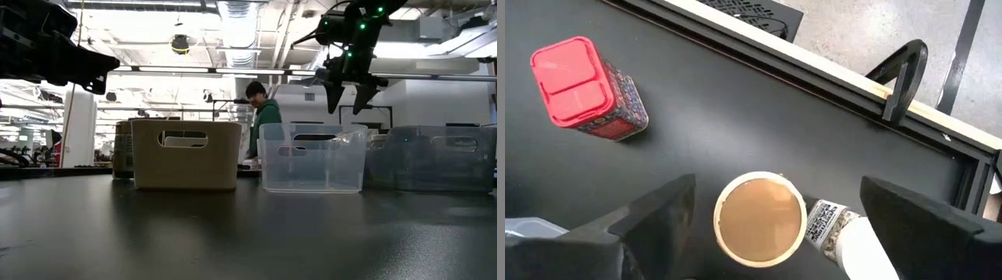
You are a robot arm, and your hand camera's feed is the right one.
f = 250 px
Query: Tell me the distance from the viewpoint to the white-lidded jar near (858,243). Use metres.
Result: 0.160 m
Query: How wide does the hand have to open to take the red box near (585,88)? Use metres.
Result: 0.076 m
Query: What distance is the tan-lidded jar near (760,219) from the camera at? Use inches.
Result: 6.1 in
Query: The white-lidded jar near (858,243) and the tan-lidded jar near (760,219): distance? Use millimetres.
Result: 66 mm
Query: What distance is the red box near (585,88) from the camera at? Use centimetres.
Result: 18.9 cm
